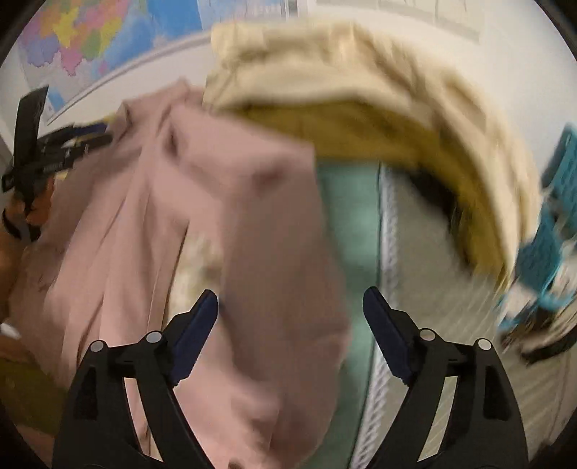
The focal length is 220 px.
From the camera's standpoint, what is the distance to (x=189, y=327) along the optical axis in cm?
8.1

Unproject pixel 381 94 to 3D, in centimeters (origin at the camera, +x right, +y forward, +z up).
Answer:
(7.7, 14.9, 11.8)

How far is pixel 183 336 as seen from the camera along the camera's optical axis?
75 mm

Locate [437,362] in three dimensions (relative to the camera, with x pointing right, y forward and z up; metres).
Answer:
(0.051, 0.054, -0.043)

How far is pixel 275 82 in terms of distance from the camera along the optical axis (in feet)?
0.583

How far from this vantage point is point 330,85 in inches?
6.29

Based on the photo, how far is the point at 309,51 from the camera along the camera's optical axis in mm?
157

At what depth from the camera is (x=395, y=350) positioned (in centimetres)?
7.4

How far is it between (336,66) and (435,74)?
0.090m

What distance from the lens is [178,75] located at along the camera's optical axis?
27.2cm

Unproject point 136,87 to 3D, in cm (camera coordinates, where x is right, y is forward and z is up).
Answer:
(-29.5, 28.2, 28.4)

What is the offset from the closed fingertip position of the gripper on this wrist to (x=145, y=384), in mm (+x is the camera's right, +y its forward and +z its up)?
(-45, -84, -9)

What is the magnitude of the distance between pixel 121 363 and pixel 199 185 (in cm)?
14.3

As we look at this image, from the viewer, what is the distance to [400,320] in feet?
0.268

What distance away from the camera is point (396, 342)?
0.244 feet

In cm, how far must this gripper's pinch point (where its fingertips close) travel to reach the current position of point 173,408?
9.6

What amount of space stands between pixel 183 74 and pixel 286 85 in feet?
0.783

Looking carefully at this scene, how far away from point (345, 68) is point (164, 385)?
0.236 meters

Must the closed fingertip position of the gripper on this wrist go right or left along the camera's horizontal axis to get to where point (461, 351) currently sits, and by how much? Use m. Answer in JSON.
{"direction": "right", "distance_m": 0.064}

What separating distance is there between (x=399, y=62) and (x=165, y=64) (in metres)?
0.356
